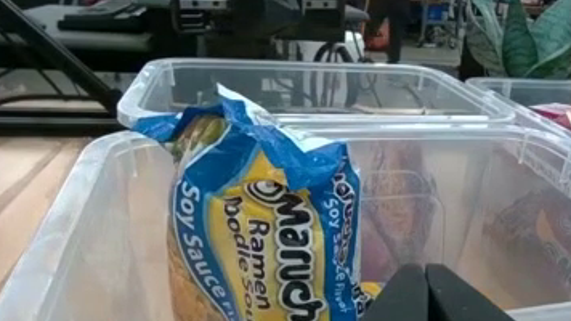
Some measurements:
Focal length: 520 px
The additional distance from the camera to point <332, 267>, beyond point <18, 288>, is 5 centimeters.
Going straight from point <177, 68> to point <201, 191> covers 28 centimeters.
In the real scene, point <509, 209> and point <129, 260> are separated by 23 centimeters, point to point.
